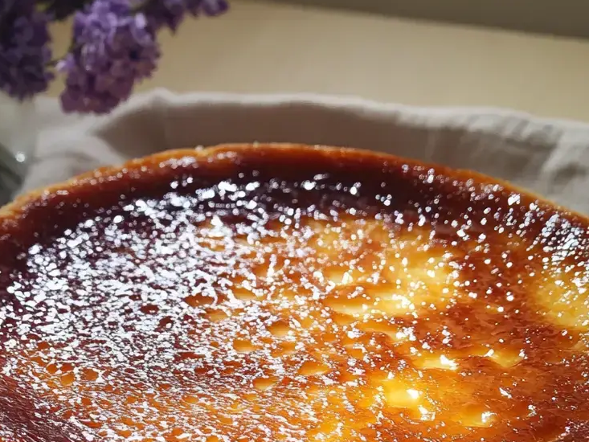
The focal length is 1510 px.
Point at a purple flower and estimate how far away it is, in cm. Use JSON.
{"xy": [107, 55], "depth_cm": 59.9}
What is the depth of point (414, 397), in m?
0.476
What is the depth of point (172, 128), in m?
0.699
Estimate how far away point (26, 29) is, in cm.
60.0
